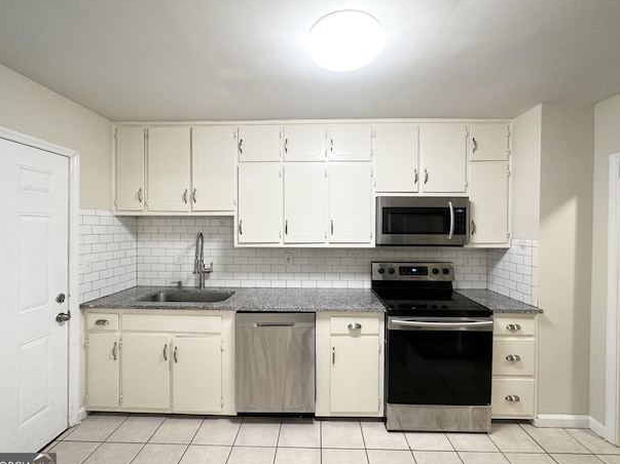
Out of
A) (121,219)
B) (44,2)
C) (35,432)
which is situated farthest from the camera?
(121,219)

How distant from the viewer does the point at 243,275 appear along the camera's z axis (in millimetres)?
3062

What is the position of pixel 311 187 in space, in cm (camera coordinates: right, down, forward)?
(1, -39, 271)

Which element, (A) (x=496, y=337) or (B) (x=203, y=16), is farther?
(A) (x=496, y=337)

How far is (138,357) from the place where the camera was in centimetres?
242

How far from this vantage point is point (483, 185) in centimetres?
264

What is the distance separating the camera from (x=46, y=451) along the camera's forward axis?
2081mm

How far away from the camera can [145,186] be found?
109 inches

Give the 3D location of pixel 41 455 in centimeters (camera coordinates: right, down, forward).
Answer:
(-172, 144, 201)

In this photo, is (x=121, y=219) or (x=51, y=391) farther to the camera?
(x=121, y=219)

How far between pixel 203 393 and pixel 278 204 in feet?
5.32

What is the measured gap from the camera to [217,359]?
2406mm

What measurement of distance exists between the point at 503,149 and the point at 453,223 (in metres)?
0.78

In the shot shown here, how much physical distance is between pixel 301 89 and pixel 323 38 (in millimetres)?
729

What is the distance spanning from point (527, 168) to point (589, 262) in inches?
33.0

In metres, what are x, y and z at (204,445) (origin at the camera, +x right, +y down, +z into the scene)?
(-0.73, 1.47, 2.14)

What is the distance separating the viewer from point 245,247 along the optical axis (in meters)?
2.93

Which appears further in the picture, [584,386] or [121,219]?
[121,219]

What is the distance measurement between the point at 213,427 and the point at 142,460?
486 mm

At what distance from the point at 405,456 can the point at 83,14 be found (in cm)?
300

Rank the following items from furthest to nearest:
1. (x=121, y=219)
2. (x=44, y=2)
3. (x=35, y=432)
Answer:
(x=121, y=219), (x=35, y=432), (x=44, y=2)

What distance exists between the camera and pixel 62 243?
2264mm

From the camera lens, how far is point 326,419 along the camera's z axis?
241 cm
